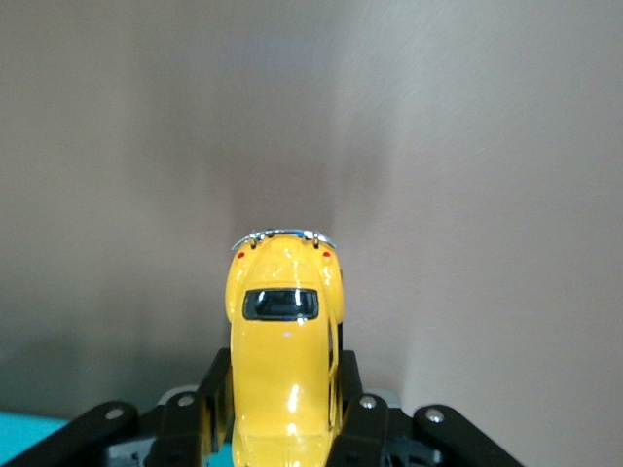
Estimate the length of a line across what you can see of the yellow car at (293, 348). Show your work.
Actual size ≈ 3.8 cm
Endpoints: (231, 348), (338, 348)
Size in pixels = 338 - 231 = 107 px
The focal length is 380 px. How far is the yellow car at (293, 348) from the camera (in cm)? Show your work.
Depth = focal length * actual size / size in pixels = 380 * 3.8 / 107 = 13.5 cm
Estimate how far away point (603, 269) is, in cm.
21.4
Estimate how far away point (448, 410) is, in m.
0.11
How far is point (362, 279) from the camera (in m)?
0.22
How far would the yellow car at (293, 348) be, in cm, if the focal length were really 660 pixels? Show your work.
Depth = focal length * actual size / size in pixels = 660 * 3.8 / 107 = 23.4 cm
